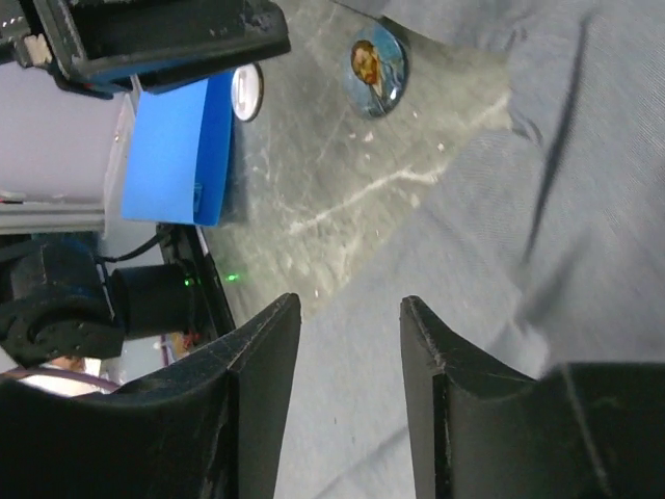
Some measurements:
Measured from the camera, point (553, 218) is 15.4 centimetres away.
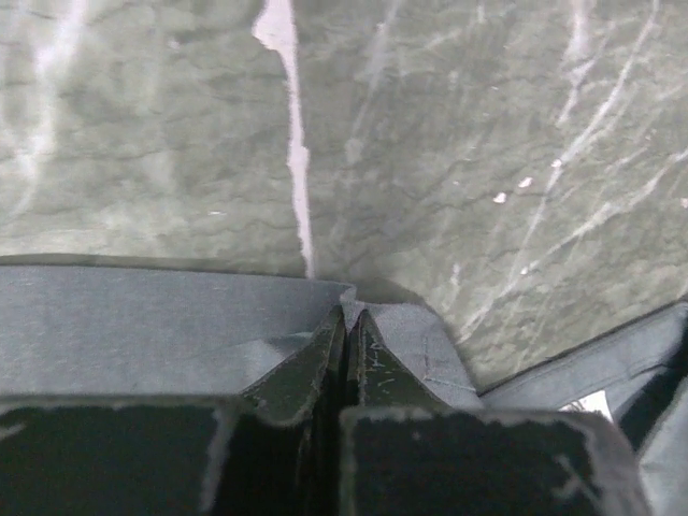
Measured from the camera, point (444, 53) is 13.2 centimetres away.
